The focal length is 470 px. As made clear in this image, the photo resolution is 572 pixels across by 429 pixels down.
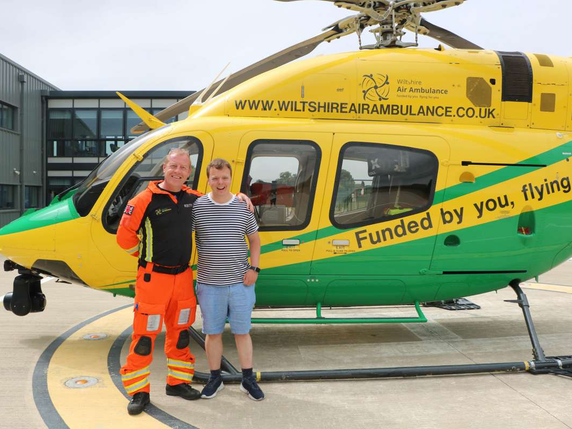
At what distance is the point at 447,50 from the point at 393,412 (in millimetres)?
3840

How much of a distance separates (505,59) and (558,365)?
321cm

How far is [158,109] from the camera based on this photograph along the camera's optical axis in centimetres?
2205

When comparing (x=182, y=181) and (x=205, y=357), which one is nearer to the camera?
(x=182, y=181)

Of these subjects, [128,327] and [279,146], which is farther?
[128,327]

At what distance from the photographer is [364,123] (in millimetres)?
4943

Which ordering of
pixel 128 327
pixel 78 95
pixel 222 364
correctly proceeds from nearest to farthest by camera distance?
pixel 222 364, pixel 128 327, pixel 78 95

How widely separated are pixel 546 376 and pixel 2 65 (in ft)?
70.7

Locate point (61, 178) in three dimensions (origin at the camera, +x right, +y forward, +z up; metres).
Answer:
(-11.18, 22.99, 1.78)

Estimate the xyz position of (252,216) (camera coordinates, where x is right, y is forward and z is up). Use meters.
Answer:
(-0.28, 3.84, -0.02)

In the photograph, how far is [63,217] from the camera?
4.60m

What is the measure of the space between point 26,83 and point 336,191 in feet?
68.1

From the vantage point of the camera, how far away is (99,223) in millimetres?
4544

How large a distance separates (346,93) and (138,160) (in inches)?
89.8

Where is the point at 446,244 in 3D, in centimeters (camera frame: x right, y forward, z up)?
(167, 491, -31)

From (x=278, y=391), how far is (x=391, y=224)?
1.98m

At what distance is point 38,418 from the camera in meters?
3.49

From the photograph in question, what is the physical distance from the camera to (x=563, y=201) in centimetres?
505

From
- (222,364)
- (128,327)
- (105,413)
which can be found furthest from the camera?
(128,327)

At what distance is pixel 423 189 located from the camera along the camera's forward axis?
485cm

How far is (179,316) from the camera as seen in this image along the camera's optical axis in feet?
12.4

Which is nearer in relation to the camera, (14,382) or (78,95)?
(14,382)

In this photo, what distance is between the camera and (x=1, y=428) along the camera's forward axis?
10.9ft
